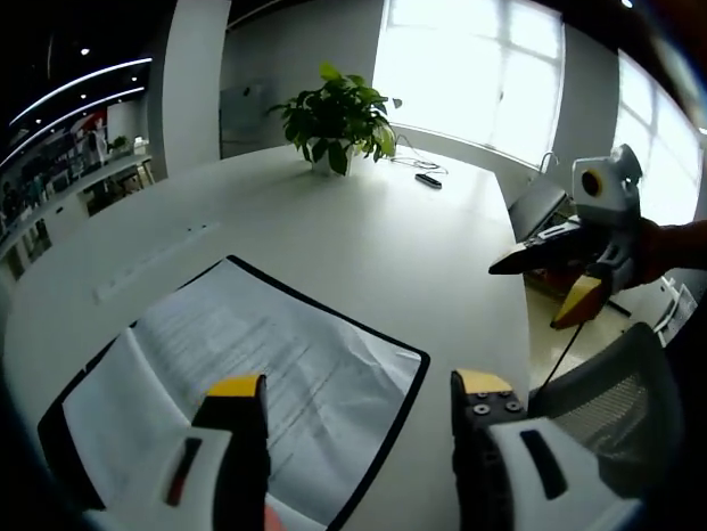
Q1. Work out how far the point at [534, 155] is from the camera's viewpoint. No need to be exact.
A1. Roughly 156 cm

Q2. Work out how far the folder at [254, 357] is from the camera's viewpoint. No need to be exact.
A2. Roughly 21 cm

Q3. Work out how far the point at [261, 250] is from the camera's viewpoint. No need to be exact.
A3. Roughly 37 cm

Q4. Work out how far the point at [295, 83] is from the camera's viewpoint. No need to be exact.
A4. Roughly 209 cm

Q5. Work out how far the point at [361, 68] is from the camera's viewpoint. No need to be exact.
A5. Roughly 181 cm

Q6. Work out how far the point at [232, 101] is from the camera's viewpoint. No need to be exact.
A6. Roughly 240 cm

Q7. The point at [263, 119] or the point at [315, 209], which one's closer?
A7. The point at [315, 209]

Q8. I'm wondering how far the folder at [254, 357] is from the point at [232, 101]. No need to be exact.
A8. Roughly 354 cm

